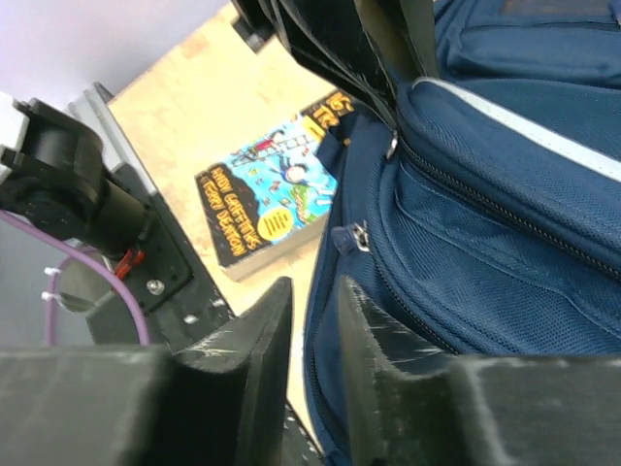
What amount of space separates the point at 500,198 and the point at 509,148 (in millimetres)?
22

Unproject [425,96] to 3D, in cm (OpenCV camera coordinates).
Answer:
(4.1, -5.4, 14.4)

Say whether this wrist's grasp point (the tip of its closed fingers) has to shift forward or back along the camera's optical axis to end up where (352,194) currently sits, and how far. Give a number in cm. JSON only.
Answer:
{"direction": "forward", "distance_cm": 6.4}

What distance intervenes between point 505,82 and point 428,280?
15.8cm

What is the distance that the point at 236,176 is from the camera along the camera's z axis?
14.77 inches

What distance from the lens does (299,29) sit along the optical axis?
15.8cm

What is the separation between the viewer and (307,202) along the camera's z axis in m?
0.33

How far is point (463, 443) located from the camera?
0.03 m

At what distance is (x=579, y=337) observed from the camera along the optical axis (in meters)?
0.12

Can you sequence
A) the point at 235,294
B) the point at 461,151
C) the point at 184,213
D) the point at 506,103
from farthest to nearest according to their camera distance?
1. the point at 184,213
2. the point at 235,294
3. the point at 506,103
4. the point at 461,151

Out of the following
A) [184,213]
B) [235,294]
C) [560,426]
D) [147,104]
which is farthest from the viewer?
[147,104]

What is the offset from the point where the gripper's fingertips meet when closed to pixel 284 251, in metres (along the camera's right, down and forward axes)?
(-0.028, -0.007, 0.188)

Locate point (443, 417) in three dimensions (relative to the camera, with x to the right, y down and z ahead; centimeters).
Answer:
(1.3, 1.8, 3.9)

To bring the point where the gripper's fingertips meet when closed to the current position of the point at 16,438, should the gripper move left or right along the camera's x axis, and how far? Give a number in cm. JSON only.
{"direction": "left", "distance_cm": 2.2}

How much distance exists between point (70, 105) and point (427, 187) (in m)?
0.61

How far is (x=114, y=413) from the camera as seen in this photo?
0.101 feet

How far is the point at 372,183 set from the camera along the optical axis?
147mm

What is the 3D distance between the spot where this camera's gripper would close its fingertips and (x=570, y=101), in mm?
172

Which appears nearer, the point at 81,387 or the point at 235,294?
the point at 81,387

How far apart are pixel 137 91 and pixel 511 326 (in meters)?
0.57

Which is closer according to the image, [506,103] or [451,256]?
[451,256]

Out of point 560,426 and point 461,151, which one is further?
point 461,151

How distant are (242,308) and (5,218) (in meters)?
0.20

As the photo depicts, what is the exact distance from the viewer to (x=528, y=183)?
117 mm

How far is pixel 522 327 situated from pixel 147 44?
0.61 metres

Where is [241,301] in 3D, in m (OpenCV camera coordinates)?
(-0.068, 0.055, 0.337)

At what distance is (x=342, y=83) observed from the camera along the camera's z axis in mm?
188
